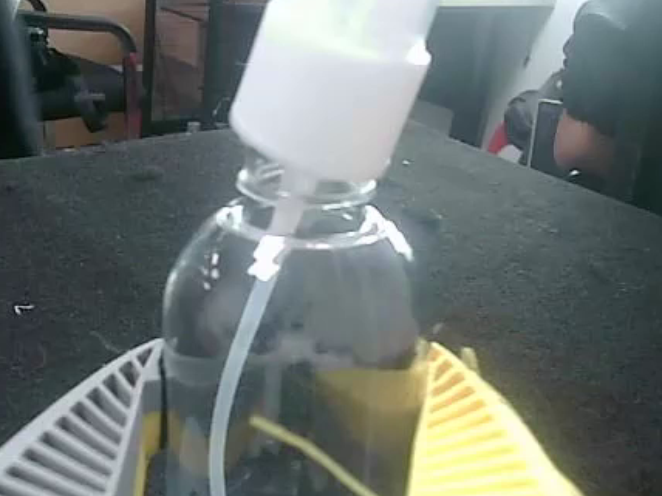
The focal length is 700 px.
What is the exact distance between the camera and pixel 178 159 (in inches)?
14.47

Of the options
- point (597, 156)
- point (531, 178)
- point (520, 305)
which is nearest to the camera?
point (520, 305)

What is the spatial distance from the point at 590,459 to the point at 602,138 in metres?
0.524

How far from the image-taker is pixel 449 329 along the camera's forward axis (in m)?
0.258

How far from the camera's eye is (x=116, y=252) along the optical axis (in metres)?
0.274

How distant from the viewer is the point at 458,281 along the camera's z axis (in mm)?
292

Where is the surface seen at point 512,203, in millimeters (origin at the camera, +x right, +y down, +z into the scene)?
(93, -23, 373)

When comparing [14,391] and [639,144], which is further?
[639,144]

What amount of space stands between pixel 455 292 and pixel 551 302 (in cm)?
3.8

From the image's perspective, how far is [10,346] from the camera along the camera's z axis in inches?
8.35

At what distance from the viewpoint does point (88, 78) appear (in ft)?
4.246

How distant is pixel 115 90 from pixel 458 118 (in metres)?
0.910

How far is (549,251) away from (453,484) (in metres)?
0.251

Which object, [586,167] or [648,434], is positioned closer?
[648,434]

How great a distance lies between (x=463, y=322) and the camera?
265 millimetres

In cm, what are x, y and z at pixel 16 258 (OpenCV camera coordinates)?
(-11.9, 0.4, 25.7)

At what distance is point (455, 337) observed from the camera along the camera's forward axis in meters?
0.254
